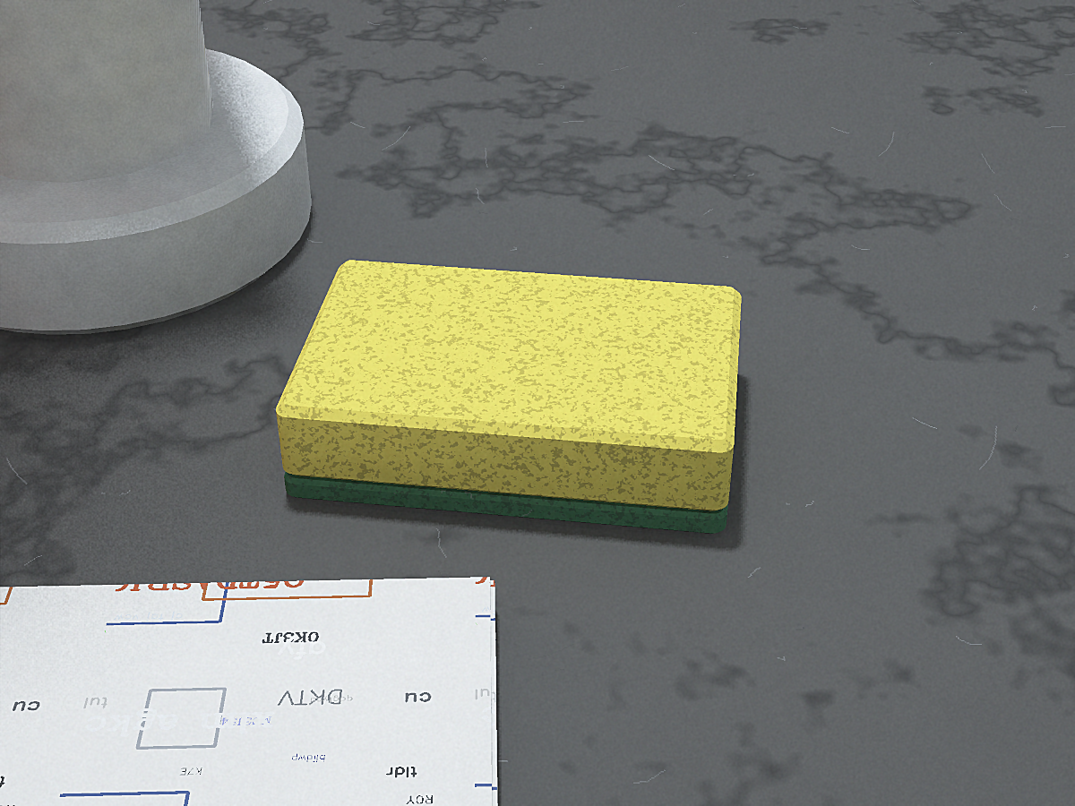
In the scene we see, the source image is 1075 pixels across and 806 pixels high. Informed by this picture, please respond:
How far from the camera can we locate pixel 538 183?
1.624 feet

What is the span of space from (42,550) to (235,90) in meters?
0.172

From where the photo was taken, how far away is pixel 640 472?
0.351 meters

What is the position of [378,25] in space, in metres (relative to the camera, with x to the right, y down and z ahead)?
(-0.061, -0.144, 0.595)

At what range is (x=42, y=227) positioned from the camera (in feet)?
1.330

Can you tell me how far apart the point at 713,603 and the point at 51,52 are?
0.720 feet

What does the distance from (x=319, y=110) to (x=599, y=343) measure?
204 millimetres

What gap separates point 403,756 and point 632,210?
0.232 meters

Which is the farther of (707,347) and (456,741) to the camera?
(707,347)

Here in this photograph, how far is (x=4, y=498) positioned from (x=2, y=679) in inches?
2.79

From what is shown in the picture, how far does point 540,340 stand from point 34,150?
0.496 feet

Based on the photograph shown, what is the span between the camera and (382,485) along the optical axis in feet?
1.197

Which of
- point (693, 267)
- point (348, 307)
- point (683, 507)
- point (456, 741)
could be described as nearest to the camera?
point (456, 741)

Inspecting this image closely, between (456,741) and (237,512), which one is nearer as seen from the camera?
(456,741)

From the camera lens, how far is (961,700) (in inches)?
12.55

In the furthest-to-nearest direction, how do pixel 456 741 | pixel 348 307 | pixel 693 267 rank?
pixel 693 267
pixel 348 307
pixel 456 741

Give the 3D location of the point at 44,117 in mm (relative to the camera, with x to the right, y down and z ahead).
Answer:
(-130, -75, 412)

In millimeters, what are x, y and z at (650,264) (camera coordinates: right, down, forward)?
(33, -40, 455)

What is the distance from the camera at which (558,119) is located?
0.531 m

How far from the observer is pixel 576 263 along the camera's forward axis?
17.95 inches

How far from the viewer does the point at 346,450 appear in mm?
359

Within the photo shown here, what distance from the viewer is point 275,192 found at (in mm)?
438
